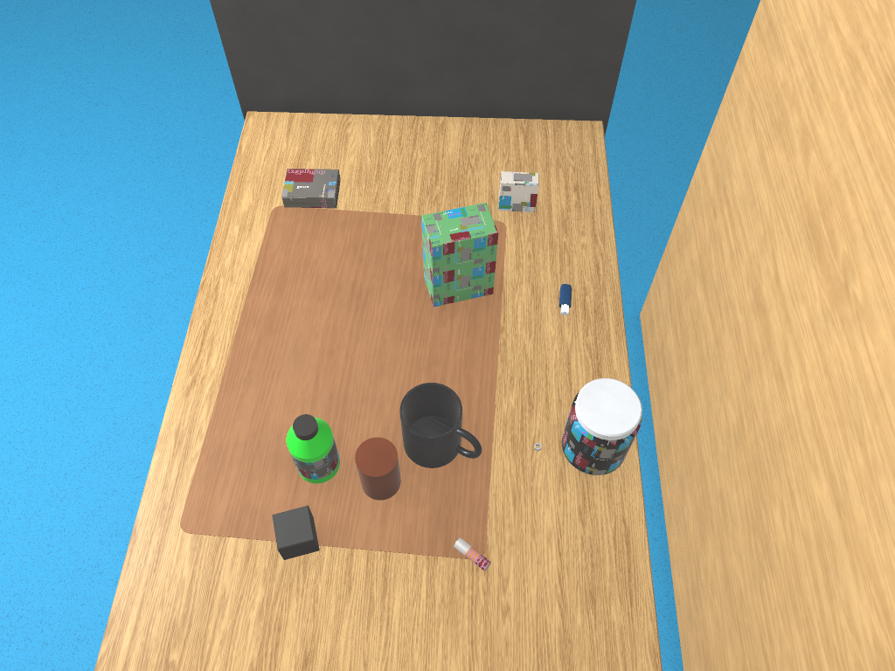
The spot at pixel (498, 463) has a depth from the camera of 1.03 meters.
The camera is separated from the cylinder located at (378, 468) by 0.94 meters.
Looking through the camera, the box located at (518, 191) is about 1.24 meters away.
The distance between the lens and the spot at pixel (634, 404) is 0.94 meters.
